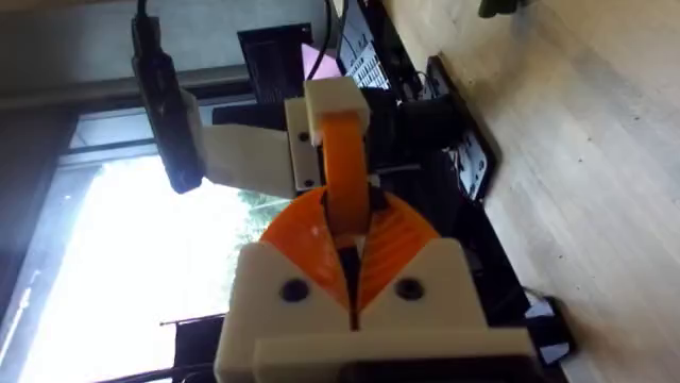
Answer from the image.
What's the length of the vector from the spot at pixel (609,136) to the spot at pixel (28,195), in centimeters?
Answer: 262 centimeters
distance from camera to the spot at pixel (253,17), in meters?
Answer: 2.28 meters
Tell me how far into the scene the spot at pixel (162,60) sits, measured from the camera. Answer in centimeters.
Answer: 30 centimeters
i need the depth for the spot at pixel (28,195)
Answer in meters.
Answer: 2.09 meters
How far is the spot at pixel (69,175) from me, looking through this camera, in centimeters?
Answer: 235 centimeters
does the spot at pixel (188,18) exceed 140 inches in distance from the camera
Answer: no
